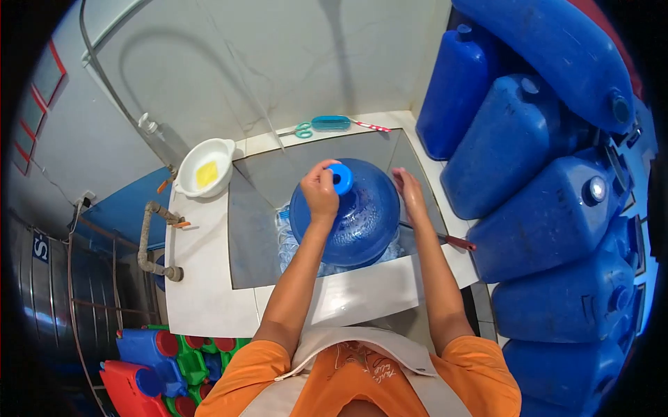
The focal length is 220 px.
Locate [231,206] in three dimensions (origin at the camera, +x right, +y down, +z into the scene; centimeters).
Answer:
(-32.7, -0.6, 59.2)

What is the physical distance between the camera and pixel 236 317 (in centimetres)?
45.5

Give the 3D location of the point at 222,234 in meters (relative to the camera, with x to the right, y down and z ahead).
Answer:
(-0.330, 0.074, 0.539)

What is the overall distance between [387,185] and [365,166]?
0.225ft

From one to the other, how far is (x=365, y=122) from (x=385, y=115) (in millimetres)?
88

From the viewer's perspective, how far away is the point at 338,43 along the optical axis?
435mm

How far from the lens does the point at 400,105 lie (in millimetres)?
670

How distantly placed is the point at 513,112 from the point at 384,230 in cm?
35.3

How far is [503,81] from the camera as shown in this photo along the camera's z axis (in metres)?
0.246

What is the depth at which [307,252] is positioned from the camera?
0.344m

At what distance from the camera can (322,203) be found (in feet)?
1.111

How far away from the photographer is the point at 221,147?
0.556 metres

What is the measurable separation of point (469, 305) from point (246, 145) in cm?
90.5

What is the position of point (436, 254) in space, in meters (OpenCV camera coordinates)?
(0.186, 0.089, 0.371)

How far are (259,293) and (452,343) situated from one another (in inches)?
17.12

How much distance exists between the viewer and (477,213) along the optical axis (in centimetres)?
46.3

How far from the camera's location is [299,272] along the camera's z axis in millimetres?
332
